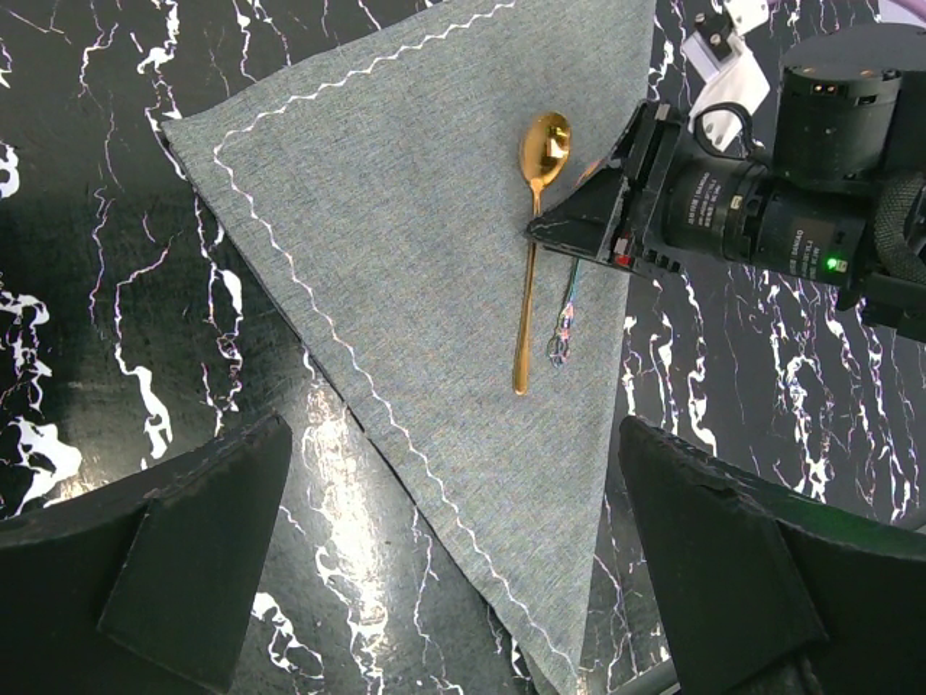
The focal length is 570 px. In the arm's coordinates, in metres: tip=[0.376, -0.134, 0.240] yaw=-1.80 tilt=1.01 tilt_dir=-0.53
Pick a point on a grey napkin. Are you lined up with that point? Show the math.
Grey napkin: pixel (358, 174)
Spot straight below the gripper: (301, 406)
Offset right in the image: about 0.029 m
Offset up in the image: about 0.153 m
Image right, in the arm's axes = (cos(yaw), sin(yaw)) = (cos(-1.80), sin(-1.80)) = (-0.227, -0.974)
Image up, in the arm's axes = (-sin(yaw), cos(yaw)) = (0.974, -0.227)
Move = offset right * image right + offset up * image up = 0.029 * (-0.227, -0.974) + 0.153 * (0.974, -0.227) = (0.142, -0.063) m
New position = tip + move = (0.376, -0.134) + (0.142, -0.063) = (0.518, -0.197) m
Distance to move = sqrt(0.142^2 + (-0.063)^2) = 0.155 m
Lined up (within 0.02 m)? 0.155 >= 0.02, so no
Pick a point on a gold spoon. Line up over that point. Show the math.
Gold spoon: pixel (544, 145)
Spot straight below the gripper: (301, 406)
Offset right in the image: about 0.163 m
Offset up in the image: about 0.193 m
Image right, in the arm's axes = (cos(yaw), sin(yaw)) = (cos(-1.80), sin(-1.80)) = (-0.227, -0.974)
Image up, in the arm's axes = (-sin(yaw), cos(yaw)) = (0.974, -0.227)
Move = offset right * image right + offset up * image up = 0.163 * (-0.227, -0.974) + 0.193 * (0.974, -0.227) = (0.151, -0.203) m
New position = tip + move = (0.376, -0.134) + (0.151, -0.203) = (0.527, -0.337) m
Distance to move = sqrt(0.151^2 + (-0.203)^2) = 0.253 m
Already lined up (within 0.02 m)? 0.253 >= 0.02, so no
